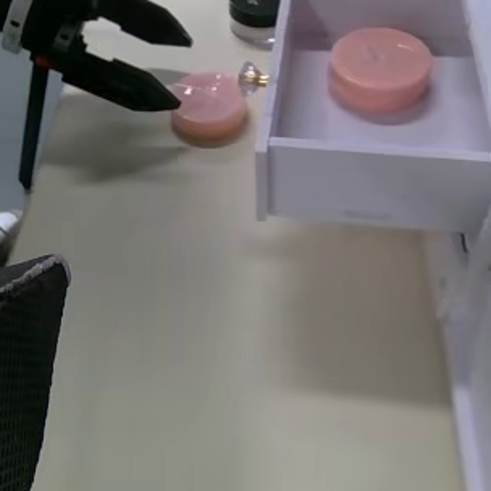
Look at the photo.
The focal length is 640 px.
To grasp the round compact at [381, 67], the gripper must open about 49 millimeters.
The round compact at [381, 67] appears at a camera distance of 317 millimeters.
